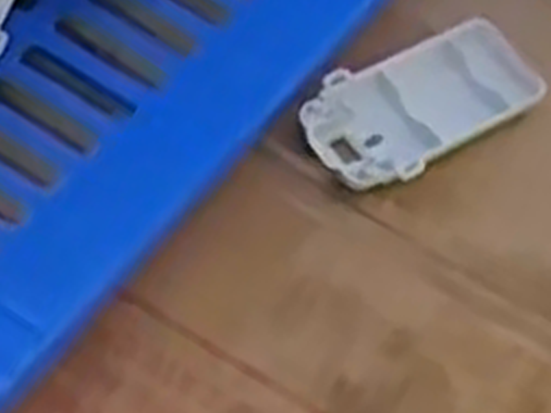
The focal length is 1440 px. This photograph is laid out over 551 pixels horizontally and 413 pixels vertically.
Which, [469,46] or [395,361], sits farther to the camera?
[469,46]

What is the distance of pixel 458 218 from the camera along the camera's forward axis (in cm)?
53.6

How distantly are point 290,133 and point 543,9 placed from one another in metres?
0.127

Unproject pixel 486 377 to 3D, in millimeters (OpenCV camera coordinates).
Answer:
(74, 60, 502)

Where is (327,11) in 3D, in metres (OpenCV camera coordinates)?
(0.020, -0.074, 0.552)

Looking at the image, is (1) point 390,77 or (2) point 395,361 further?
(1) point 390,77

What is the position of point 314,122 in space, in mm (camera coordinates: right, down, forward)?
(15, -31, 542)

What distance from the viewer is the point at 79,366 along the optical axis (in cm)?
49.3

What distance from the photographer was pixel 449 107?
55.3 centimetres

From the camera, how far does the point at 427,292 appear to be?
0.518 m

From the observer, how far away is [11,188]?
1.787ft

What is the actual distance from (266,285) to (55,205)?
0.261 feet

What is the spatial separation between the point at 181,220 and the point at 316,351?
0.223 ft

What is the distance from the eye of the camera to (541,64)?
57.9cm

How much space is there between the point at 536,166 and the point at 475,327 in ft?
0.255

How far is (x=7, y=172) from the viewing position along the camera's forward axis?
54.5 centimetres

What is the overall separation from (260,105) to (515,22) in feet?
0.414

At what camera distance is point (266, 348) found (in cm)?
50.5

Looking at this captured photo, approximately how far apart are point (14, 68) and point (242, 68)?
8.3cm

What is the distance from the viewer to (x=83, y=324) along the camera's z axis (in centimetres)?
49.2
